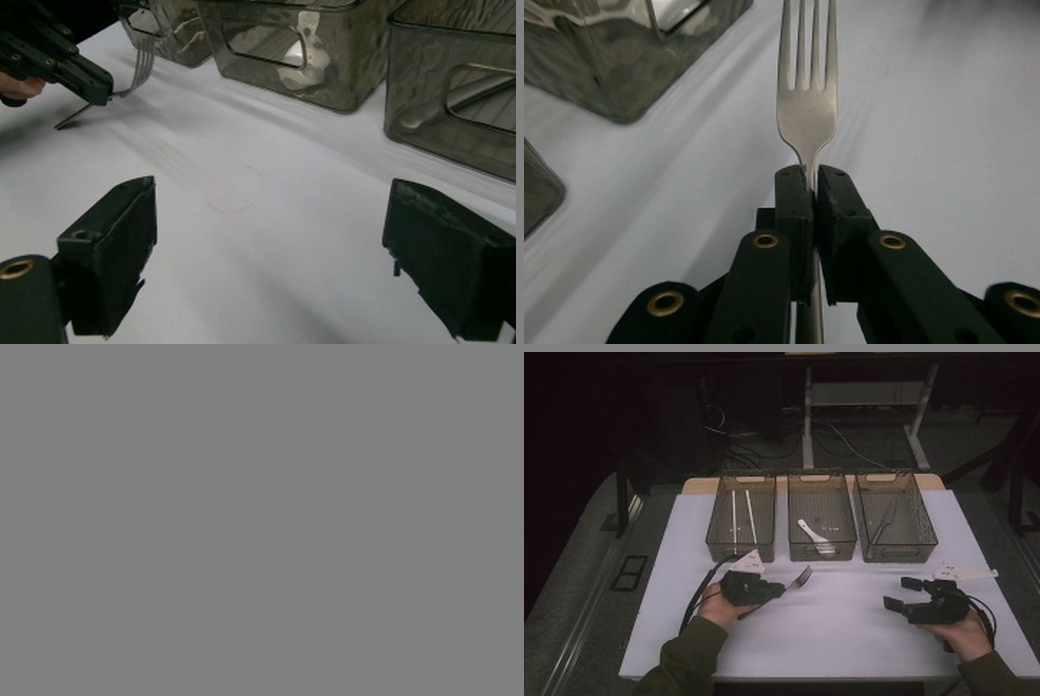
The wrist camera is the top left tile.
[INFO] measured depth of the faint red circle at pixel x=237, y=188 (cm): 21
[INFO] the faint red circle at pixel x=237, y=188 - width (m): 0.04
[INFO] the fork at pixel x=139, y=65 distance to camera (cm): 38
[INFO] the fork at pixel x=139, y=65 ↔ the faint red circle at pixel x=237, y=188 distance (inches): 10
